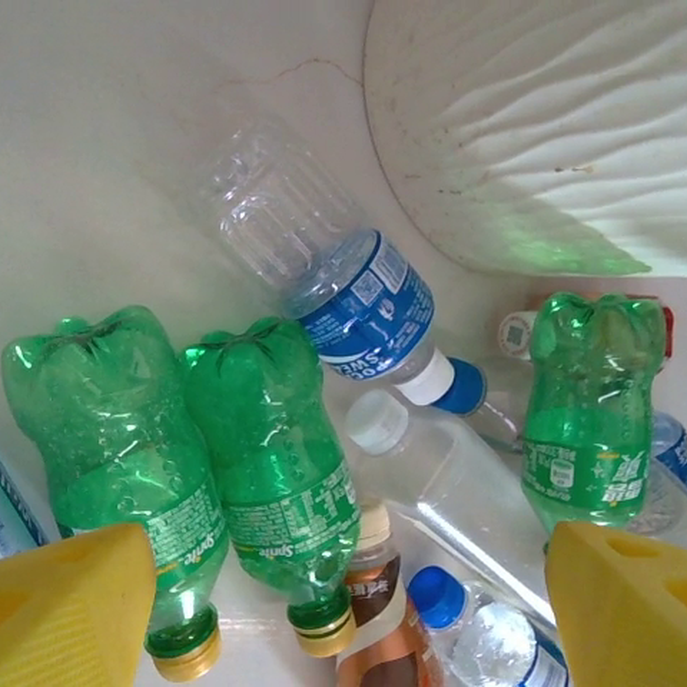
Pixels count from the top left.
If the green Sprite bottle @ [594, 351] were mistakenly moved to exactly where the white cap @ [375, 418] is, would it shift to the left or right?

left

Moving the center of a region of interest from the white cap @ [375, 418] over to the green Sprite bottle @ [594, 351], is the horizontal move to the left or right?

right

